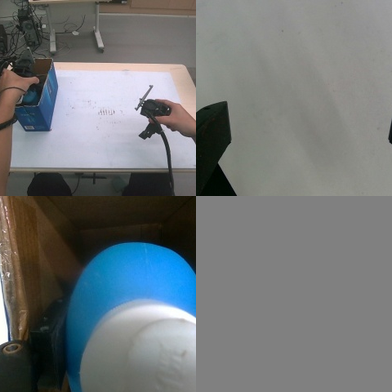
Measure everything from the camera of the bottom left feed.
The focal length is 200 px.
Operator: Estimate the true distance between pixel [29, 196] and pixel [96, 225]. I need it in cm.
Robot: ~13.2 centimeters
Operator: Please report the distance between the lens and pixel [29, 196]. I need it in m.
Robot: ~0.073 meters
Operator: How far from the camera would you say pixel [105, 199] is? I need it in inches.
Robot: ~4.2 inches
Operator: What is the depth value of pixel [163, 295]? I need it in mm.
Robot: ~71 millimeters
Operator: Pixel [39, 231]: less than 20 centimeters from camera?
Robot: Yep
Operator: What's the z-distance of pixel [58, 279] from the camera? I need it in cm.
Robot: ~10.9 centimeters
